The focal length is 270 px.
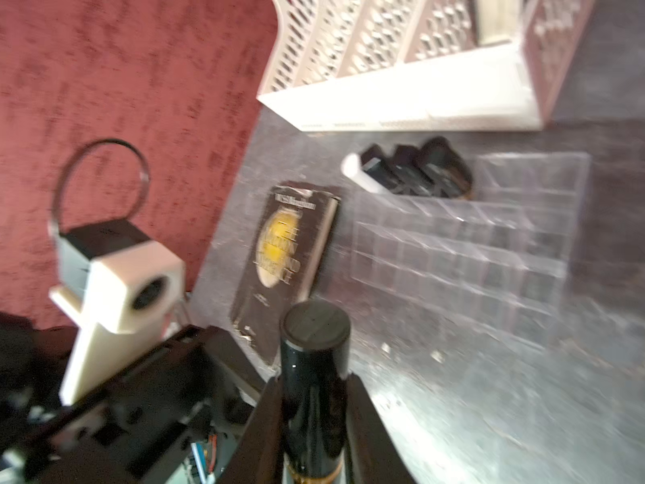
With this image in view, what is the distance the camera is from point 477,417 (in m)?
0.20

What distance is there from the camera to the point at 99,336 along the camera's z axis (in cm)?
12.4

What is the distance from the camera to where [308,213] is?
1.171ft

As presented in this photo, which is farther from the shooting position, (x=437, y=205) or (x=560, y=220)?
(x=437, y=205)

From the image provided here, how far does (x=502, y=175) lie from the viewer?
0.23 metres

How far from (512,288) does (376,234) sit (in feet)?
0.43

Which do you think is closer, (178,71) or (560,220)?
(560,220)

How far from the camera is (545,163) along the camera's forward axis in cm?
21.0

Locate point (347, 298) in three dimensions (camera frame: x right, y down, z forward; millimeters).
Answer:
(27, 59, 309)

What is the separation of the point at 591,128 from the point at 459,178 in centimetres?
11.3

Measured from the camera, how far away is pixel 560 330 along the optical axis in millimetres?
185

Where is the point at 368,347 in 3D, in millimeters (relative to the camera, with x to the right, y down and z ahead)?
(46, 98, 278)

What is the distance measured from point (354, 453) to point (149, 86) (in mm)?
630

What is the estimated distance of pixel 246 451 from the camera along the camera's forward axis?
6.3cm

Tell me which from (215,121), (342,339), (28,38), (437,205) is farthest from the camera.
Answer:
(215,121)

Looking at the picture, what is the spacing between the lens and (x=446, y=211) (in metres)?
0.25

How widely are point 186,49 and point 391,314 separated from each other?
58.7 centimetres
